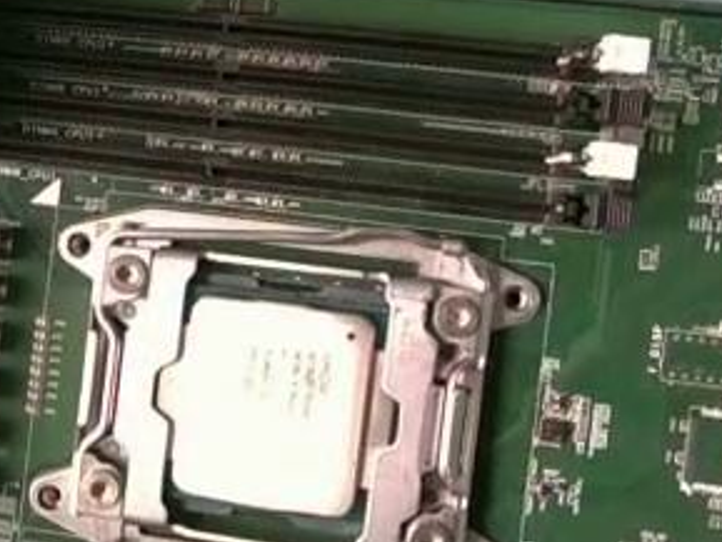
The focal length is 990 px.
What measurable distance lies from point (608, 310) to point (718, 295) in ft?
0.072

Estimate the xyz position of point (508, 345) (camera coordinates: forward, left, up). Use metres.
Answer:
(0.212, -0.030, -0.015)

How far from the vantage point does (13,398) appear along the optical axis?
0.213 metres

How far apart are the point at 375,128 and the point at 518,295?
46 mm

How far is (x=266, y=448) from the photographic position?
0.674 ft

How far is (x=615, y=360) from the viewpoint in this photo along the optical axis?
0.695 feet

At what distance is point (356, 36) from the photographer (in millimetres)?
208

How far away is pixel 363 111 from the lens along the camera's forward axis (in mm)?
210

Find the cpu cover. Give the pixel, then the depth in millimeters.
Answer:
(121, 380), 208 millimeters

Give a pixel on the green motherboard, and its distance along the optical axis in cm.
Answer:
(690,355), 21.2 cm

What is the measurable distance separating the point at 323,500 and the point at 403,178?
6.9cm

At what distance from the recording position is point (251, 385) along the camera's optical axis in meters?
0.205

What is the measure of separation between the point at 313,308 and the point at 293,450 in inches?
1.16

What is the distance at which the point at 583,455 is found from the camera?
0.697 feet

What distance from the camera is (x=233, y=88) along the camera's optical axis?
0.208 meters

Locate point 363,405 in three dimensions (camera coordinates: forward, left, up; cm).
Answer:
(20.5, 0.0, -2.7)
